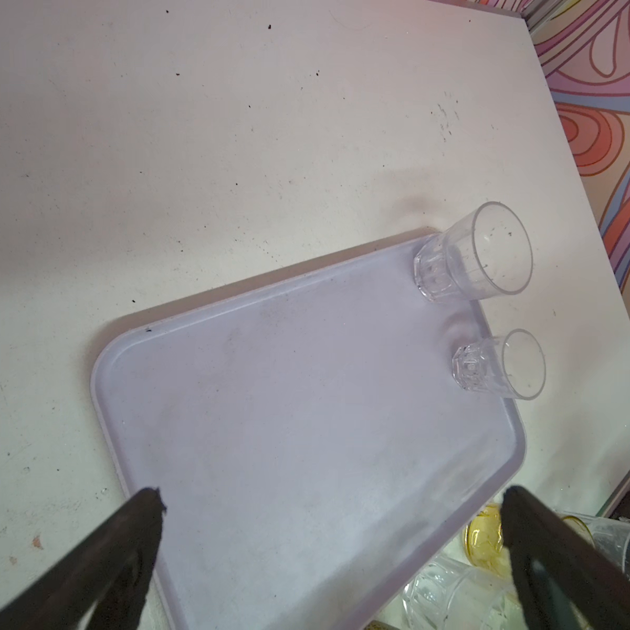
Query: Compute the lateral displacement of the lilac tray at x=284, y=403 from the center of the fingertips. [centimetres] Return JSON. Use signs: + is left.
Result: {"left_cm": 3.6}
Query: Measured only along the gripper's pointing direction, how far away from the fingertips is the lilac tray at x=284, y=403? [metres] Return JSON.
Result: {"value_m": 0.169}
